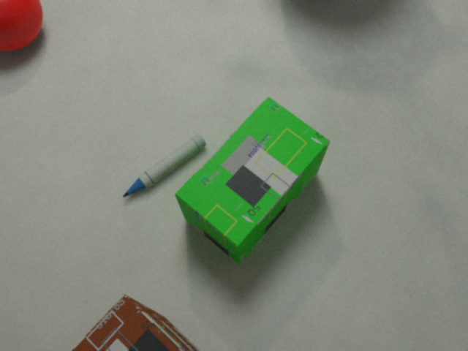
[request] Give the 3D distance separating the marker seen at [167, 164] and the box seen at [252, 179]. Round it. Spell it out.
[reply] Eleven centimetres.
[request] distance camera the marker seen at [167, 164]
Round it. Spell it out.
[reply] Forty-seven centimetres.
[request] Tell which is farther away: the spot at pixel [6, 42] or the box seen at [252, 179].
[reply] The spot at pixel [6, 42].
[request] Give the depth of the spot at pixel [288, 104] relative to the camera. Round it. Spell it out.
[reply] Fifty centimetres.
[request] Estimate depth: the spot at pixel [359, 156]. Round it. Spell it out.
[reply] Forty-eight centimetres.
